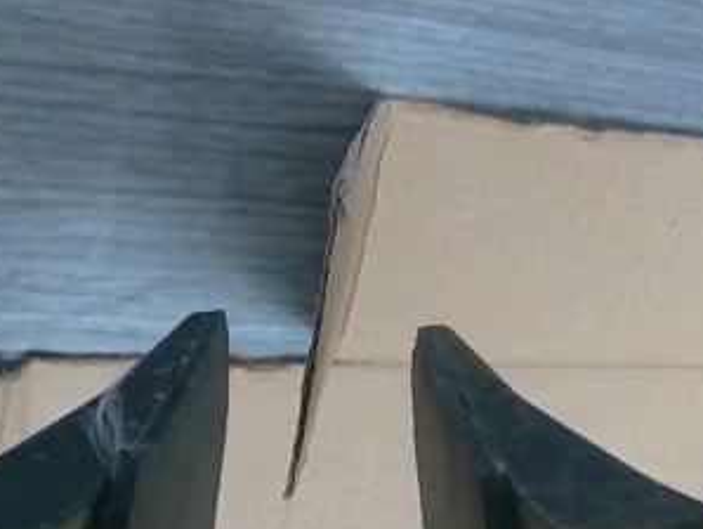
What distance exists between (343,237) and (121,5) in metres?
0.065

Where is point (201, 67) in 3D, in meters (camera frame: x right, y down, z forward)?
(-0.028, -0.036, 0.168)

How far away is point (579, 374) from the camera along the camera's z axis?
0.230m

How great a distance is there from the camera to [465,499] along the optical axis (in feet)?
0.327

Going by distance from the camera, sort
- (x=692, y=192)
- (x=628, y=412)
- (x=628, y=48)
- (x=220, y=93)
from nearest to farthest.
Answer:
(x=220, y=93), (x=628, y=48), (x=692, y=192), (x=628, y=412)

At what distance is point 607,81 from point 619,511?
0.141 metres

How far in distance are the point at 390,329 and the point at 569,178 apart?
52 millimetres

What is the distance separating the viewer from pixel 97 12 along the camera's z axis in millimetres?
158

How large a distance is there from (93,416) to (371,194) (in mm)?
101

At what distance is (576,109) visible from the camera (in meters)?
0.198

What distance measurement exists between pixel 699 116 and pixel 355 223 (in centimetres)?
8.4

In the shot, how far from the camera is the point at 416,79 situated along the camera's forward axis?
0.183 meters

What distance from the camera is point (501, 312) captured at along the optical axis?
21.4cm

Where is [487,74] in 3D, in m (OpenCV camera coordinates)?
(0.028, -0.039, 0.188)

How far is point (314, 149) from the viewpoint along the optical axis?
18.3cm

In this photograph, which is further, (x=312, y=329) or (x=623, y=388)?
(x=623, y=388)

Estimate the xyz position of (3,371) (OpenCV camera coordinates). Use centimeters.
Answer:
(-6.9, 2.1, 18.1)

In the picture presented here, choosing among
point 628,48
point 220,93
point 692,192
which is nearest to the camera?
point 220,93

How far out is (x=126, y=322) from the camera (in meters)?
0.185

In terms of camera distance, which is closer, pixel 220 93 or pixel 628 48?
pixel 220 93

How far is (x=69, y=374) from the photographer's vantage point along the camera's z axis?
186 millimetres

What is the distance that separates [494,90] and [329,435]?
8.5 cm

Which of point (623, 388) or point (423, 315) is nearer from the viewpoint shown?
point (423, 315)
